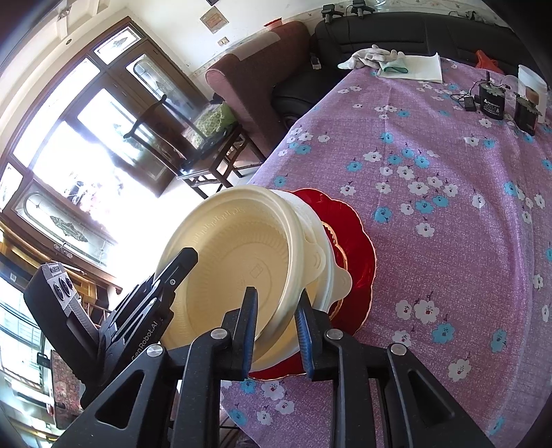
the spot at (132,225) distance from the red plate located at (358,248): 320 cm
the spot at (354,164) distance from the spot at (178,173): 137 cm
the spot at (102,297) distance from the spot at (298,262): 308 cm
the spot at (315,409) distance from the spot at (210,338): 16 cm
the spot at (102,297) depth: 205 cm
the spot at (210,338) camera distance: 7 cm
